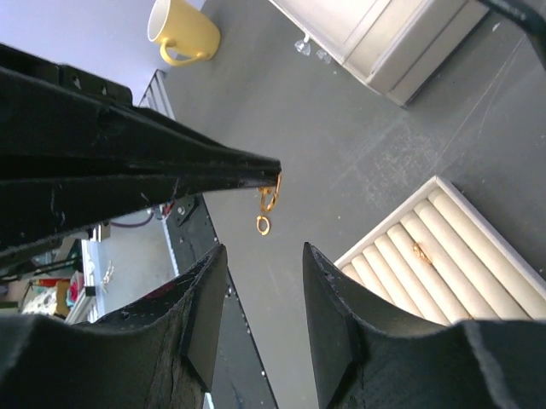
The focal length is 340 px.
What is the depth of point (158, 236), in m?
0.653
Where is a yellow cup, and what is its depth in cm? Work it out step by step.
Position in the image: (179, 27)
Opposite edges: (148, 33), (219, 33)
Size in the image = 219 - 148 = 71 px
Actual size ≈ 12.0 cm
Depth = focal length * actual size / size in the image = 340 * 12.0 / 71 = 57.5 cm
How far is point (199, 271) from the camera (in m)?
0.108
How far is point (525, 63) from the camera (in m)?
0.250
